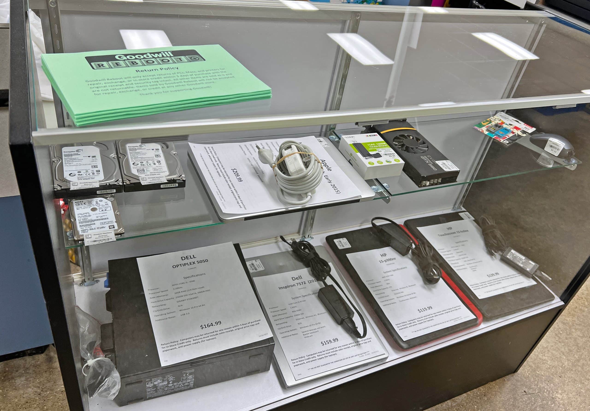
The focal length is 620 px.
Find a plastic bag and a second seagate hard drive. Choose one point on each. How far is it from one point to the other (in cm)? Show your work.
Plastic bag: at (95, 359), depth ≈ 109.5 cm
Second seagate hard drive: at (149, 165), depth ≈ 103.0 cm
Gap in the image plane ≈ 35.7 cm
Depth gap = 109.5 − 103.0 = 6.5 cm
Straight-line distance = √(gap in the image plane² + depth gap²) = √(35.7² + 6.5²) = 36.3 cm
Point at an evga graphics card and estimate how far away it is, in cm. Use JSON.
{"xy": [417, 154], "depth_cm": 115.3}
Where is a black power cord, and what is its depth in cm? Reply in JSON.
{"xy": [328, 289], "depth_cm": 137.3}
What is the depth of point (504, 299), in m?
1.502
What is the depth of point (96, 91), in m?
0.853
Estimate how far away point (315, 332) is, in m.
1.303
